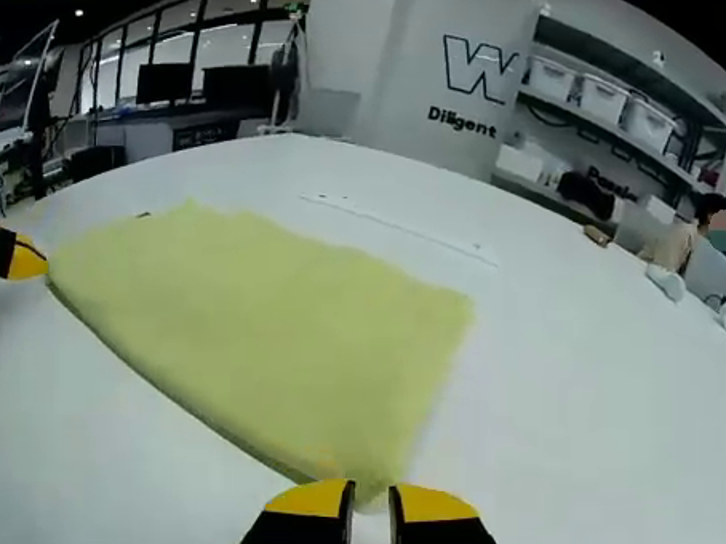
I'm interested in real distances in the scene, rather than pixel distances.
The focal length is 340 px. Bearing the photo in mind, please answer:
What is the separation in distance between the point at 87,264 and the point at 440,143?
8.307 feet

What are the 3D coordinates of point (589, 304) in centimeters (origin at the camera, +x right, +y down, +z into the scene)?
(29.5, 3.1, 36.9)

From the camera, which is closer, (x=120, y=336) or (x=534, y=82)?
(x=120, y=336)

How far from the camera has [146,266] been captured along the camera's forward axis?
0.254 metres

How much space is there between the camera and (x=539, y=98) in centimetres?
154.4

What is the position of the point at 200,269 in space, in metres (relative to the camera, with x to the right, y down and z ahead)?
(-0.136, -0.006, 0.262)

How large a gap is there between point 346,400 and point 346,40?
2590 millimetres

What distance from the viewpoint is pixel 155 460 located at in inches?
4.68

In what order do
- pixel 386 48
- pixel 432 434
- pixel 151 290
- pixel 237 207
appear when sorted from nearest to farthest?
pixel 432 434 < pixel 151 290 < pixel 237 207 < pixel 386 48

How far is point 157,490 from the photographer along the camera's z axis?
0.106m

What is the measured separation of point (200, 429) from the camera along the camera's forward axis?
141 millimetres

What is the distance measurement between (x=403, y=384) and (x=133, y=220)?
0.360 metres

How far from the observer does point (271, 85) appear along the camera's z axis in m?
2.262

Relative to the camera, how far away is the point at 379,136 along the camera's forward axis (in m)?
2.563

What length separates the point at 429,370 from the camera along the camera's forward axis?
0.685 feet

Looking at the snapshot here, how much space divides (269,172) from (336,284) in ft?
1.299

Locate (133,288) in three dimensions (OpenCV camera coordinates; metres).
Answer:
(-0.183, 0.006, 0.226)

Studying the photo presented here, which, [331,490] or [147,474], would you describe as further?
[147,474]

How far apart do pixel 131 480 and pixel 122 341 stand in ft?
0.334

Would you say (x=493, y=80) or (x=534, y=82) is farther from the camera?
(x=493, y=80)

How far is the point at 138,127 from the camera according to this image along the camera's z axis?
175.1cm

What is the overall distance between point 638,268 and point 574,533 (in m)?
0.854

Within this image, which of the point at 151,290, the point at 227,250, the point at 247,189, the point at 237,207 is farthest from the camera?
the point at 247,189
